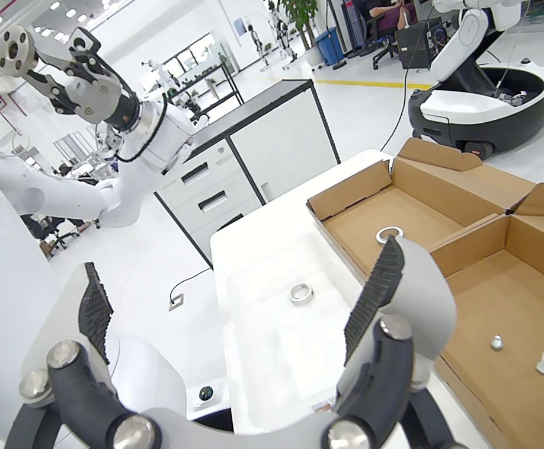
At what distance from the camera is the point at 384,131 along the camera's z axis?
2644mm

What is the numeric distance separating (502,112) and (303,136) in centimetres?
115.3

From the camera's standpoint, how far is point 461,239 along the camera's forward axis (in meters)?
0.44

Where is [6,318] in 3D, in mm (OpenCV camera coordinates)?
(-330, 115, 306)

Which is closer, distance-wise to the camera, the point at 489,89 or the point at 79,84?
the point at 79,84

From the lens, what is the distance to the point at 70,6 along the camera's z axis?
17.141 feet

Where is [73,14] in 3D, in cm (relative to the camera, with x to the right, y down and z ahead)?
(-387.8, -412.0, 529.3)

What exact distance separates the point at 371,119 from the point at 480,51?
1317 mm

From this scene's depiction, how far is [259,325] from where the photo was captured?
0.55m

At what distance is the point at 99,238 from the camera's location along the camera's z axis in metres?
4.50

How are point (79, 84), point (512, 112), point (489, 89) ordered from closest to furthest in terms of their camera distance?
point (79, 84)
point (512, 112)
point (489, 89)

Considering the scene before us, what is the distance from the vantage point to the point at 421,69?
3.42 meters

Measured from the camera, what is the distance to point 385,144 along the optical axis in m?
2.46

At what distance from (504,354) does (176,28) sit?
279.10 inches

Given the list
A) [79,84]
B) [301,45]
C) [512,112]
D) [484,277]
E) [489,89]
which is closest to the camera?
[79,84]

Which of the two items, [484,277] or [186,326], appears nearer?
[484,277]

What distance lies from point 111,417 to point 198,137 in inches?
51.02

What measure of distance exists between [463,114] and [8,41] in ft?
6.28

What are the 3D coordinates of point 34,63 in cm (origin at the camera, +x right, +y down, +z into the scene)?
(-27.5, -18.7, 30.7)

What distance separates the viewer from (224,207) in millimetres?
1204

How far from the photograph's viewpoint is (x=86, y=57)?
36.0 centimetres

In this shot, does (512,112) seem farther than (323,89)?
No

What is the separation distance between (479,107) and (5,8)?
7.66 m
